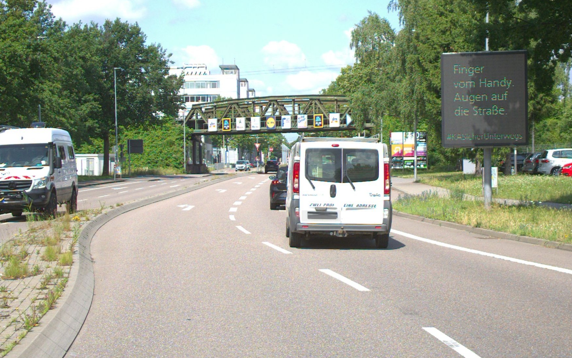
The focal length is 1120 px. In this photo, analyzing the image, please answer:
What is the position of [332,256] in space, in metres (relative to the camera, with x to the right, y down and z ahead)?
(0.77, 1.30, 18.76)

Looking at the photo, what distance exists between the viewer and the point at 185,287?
13.9 meters

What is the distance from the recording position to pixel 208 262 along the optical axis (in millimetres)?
17600

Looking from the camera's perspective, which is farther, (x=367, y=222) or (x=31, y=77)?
(x=31, y=77)

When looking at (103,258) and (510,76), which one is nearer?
(103,258)

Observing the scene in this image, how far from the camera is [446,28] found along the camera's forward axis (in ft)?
213

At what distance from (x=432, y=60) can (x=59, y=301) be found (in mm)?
55542

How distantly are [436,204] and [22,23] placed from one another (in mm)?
41321

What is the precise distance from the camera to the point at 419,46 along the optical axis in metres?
69.2

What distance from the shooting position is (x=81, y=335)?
32.1 feet

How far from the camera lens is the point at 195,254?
1901cm

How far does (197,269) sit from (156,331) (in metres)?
6.13

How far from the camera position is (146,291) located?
13417mm

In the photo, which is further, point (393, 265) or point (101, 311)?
point (393, 265)

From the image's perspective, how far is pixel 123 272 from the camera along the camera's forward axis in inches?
617

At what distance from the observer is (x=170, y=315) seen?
11.3 m

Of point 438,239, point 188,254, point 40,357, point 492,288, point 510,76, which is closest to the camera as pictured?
point 40,357

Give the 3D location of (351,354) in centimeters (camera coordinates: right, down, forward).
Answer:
(52, 140, 900)

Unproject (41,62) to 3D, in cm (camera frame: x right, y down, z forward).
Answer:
(-1567, -738, 7141)

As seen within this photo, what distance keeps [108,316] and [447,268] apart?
23.2ft

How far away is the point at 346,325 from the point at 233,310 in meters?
1.56

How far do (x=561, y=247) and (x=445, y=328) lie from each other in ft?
37.9

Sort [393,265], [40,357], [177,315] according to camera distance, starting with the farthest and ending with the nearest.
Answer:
[393,265] → [177,315] → [40,357]
